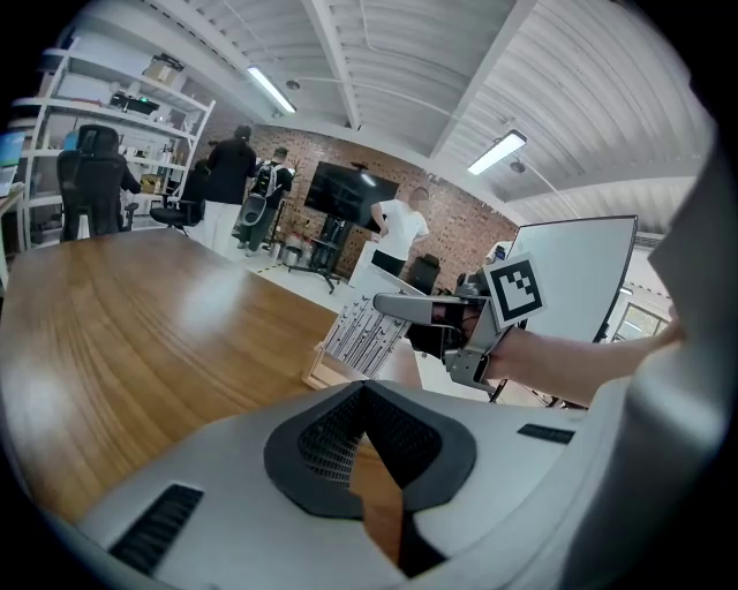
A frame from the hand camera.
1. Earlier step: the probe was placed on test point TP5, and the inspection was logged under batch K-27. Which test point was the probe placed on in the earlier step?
The probe was placed on test point TP5.
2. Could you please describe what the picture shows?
The picture shows a fisheye view over a wooden table in a brick-walled room, with an arm beside a second gripper bearing a black-and-white square marker, and with people, shelves, chairs and a large screen in the background.
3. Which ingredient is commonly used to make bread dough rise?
Yeast is commonly used to make bread dough rise.
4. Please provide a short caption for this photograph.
A gripper's view of a wooden table in a workshop with people in the background.
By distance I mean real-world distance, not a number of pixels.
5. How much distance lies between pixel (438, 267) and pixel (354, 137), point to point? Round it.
276 cm
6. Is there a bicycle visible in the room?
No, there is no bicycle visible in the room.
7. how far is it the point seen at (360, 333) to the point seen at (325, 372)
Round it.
9 cm
